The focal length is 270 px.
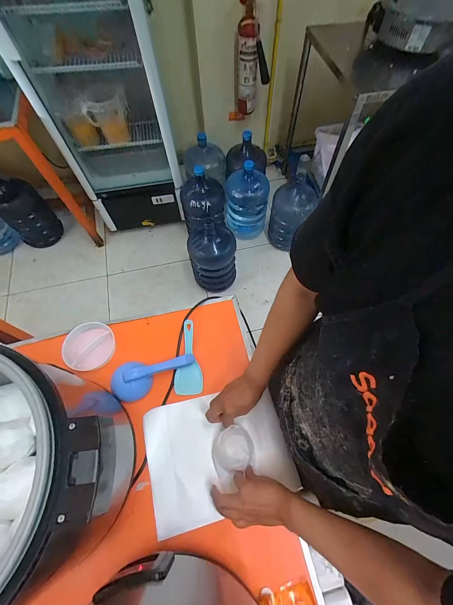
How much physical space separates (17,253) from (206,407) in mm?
1692

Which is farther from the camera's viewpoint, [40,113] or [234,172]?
[234,172]

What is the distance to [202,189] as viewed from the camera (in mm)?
1553

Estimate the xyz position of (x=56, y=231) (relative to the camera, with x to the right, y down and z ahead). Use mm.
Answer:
(-1043, -429, 1750)

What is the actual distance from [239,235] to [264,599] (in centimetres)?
169.5

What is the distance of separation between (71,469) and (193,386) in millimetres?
368

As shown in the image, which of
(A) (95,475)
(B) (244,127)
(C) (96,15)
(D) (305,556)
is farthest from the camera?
(B) (244,127)

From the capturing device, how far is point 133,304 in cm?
168.1

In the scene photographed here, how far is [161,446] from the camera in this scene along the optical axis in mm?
590

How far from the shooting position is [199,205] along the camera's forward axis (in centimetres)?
159.8

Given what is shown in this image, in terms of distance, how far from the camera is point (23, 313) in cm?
156.5

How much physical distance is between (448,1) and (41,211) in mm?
2018

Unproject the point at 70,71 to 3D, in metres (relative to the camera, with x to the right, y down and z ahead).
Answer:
(-0.571, -0.844, 1.070)

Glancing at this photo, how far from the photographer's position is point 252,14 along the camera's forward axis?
1107mm

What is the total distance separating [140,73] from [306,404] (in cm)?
134.3

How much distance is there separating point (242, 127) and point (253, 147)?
0.135m

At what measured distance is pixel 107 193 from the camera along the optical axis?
1.599 metres

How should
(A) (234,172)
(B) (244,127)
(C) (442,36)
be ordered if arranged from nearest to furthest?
(C) (442,36)
(A) (234,172)
(B) (244,127)

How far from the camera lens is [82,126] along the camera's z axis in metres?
1.260

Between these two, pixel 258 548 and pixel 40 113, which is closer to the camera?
pixel 258 548

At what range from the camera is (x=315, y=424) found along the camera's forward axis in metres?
0.389

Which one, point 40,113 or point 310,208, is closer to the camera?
point 40,113

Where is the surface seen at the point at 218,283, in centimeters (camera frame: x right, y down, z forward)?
(-3.9, -10.6, 162.5)
